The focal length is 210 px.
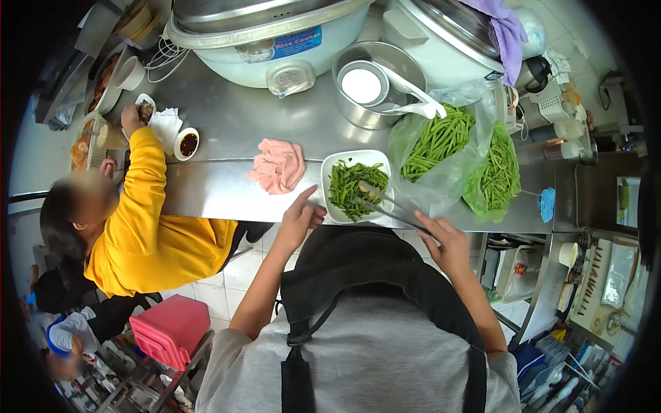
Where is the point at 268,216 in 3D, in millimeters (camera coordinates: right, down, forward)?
(-150, 2, 488)

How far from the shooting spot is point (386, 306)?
0.667 feet

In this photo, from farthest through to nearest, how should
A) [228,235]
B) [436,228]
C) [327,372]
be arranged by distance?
[228,235]
[436,228]
[327,372]

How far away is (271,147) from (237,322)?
0.376 metres

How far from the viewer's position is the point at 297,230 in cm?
38.3

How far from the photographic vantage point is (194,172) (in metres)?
0.468

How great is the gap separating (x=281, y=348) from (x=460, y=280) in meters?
0.326

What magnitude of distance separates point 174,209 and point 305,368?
55.3 centimetres

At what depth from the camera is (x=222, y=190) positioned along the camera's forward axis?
0.471 metres

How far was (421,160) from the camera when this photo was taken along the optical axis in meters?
0.414

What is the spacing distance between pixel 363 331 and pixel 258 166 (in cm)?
41.3

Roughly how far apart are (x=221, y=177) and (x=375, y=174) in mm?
367

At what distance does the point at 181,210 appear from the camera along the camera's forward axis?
0.475 m

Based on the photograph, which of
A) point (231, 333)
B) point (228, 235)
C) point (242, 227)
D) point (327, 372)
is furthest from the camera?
point (242, 227)

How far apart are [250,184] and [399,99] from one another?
16.70 inches

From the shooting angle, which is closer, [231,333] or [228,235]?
[231,333]

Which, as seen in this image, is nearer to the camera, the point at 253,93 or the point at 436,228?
the point at 436,228

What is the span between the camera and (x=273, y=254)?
0.367 meters

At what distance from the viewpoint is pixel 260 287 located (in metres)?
0.339

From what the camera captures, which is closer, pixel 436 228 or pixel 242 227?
pixel 436 228

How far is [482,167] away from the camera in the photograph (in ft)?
1.296

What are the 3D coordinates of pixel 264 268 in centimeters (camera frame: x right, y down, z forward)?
(-12.2, 9.5, 36.1)

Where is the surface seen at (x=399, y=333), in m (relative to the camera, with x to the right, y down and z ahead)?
(0.068, 0.119, 0.183)
